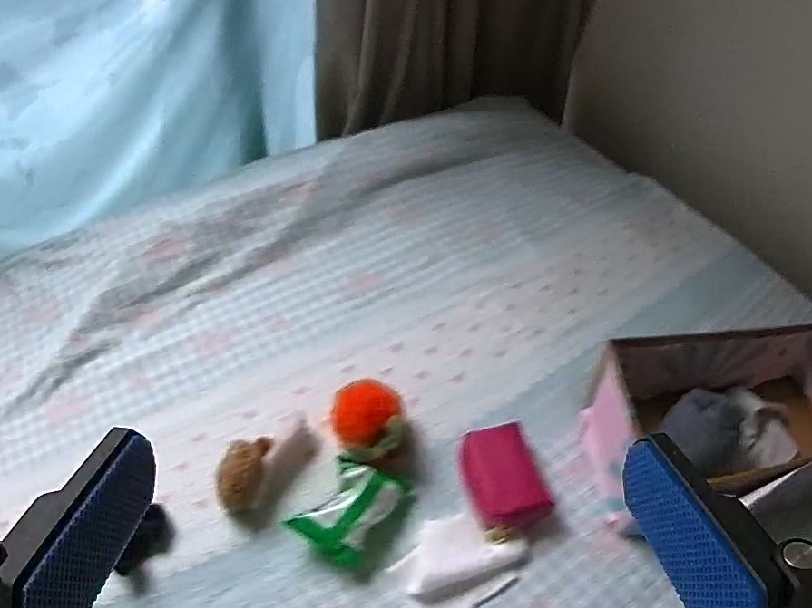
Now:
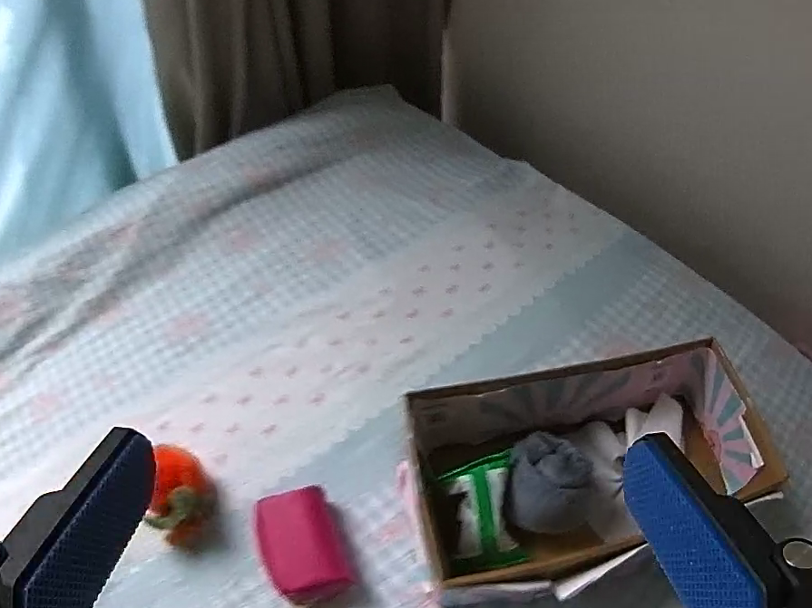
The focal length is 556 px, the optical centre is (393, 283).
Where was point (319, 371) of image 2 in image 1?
[499, 330]
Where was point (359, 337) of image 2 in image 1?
[531, 305]
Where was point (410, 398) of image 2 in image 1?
[611, 344]
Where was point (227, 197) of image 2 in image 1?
[395, 172]
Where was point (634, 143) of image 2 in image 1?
[745, 169]
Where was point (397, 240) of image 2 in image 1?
[549, 229]
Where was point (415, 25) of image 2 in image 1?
[551, 44]
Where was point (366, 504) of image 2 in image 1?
[550, 446]
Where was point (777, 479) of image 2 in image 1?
out of view
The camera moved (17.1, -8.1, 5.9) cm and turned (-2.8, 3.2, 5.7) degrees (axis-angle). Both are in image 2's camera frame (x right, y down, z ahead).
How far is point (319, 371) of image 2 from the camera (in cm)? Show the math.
In image 1: (499, 330)
Lens distortion: small
With the camera's turn undone = (499, 330) rotated by (2.8, -3.2, -5.7) degrees = (470, 293)
Shift in x = 470 - 319 = 151 px
Pixels from centre = 470 - 393 = 77 px
Depth = (focal length · move right - pixels from centre · move ahead) / shift = (556 · 17.1 - 77 · 5.9) / 151 = (9507.6 - 454.3) / 151 = 9053.3 / 151 = 60.0 cm
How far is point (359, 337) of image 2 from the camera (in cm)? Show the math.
In image 1: (531, 305)
Lens distortion: small
With the camera's turn undone = (531, 305) rotated by (2.8, -3.2, -5.7) degrees = (499, 266)
Shift in x = 499 - 359 = 140 px
Pixels from centre = 499 - 393 = 106 px
Depth = (focal length · move right - pixels from centre · move ahead) / shift = (556 · 17.1 - 106 · 5.9) / 140 = (9507.6 - 625.4) / 140 = 8882.2 / 140 = 63.4 cm
